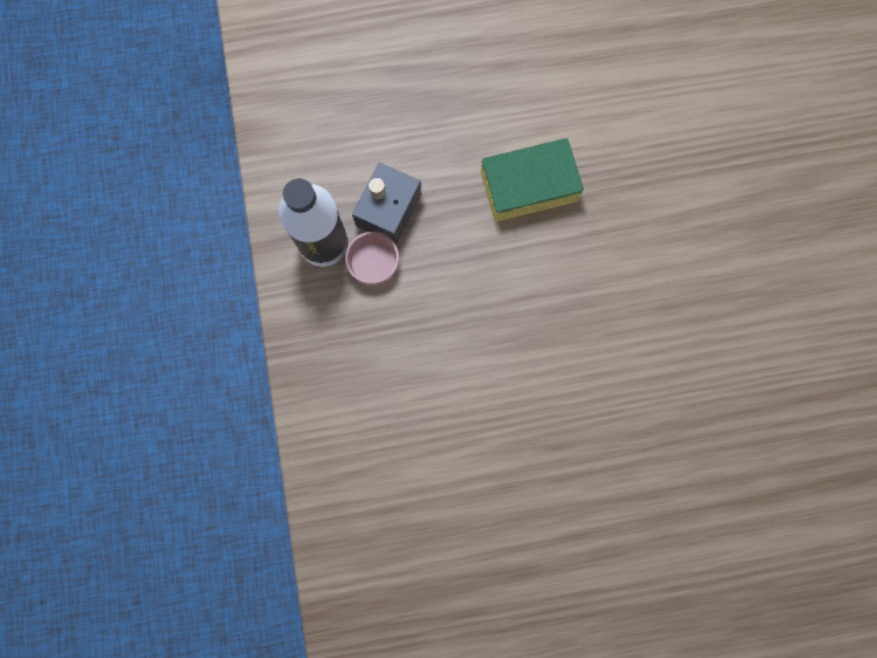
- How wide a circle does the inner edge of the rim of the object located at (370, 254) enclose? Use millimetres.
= 55
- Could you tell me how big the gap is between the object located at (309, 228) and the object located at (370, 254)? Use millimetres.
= 5
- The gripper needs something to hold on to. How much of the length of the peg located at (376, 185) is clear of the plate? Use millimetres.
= 20
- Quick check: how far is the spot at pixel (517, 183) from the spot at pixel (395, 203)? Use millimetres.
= 139
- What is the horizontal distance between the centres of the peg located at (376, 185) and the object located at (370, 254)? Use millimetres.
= 70
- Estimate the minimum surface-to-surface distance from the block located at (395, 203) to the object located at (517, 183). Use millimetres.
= 73
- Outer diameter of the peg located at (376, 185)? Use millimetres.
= 17
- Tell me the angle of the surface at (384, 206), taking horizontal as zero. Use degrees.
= 1
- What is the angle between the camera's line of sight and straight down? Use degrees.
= 11
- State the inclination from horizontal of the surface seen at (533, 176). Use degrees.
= 0
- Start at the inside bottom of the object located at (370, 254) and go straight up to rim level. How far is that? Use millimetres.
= 20
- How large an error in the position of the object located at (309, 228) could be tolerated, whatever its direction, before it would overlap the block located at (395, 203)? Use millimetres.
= 13
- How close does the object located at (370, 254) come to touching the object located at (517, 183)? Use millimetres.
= 118
